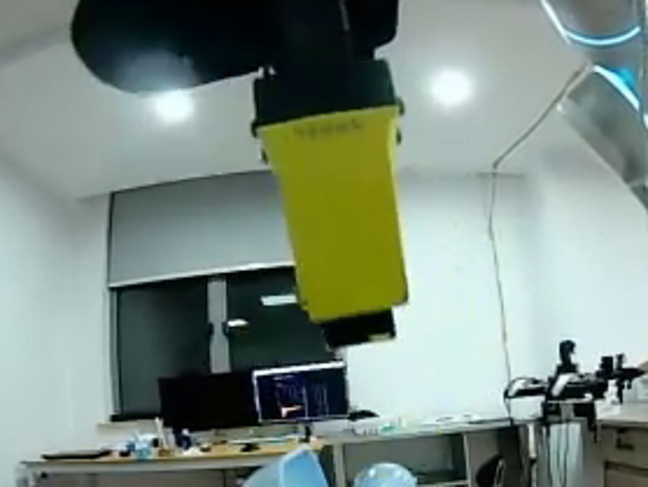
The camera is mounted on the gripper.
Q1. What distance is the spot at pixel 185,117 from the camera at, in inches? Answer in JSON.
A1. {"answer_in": 101.0}

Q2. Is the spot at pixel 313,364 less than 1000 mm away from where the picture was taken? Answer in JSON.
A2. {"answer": false}

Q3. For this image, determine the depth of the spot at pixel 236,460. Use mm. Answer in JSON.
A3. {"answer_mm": 2053}

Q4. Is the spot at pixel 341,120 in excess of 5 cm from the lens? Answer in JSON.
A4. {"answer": true}

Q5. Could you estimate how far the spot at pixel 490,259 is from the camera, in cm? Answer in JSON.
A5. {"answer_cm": 311.3}

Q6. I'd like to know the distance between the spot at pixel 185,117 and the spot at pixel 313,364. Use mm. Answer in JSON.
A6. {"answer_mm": 1586}

